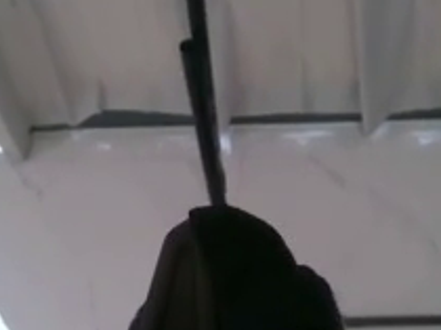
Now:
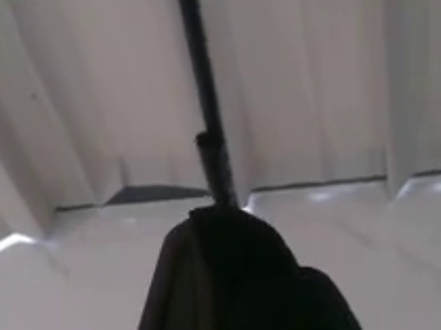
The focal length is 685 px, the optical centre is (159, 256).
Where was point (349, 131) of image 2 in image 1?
[331, 68]
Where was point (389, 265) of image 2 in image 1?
[359, 204]
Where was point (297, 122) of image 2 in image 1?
[280, 55]
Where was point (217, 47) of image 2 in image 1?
out of view
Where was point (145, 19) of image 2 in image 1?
out of view
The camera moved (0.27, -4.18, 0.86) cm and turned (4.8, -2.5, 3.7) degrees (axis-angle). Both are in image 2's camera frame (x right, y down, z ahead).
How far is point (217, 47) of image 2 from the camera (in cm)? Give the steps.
Match in image 1: out of view, so can't triangulate
Estimated depth ≈ 144.1 cm
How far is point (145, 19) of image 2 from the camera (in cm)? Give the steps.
Match in image 1: out of view, so can't triangulate
Estimated depth ≈ 141.5 cm
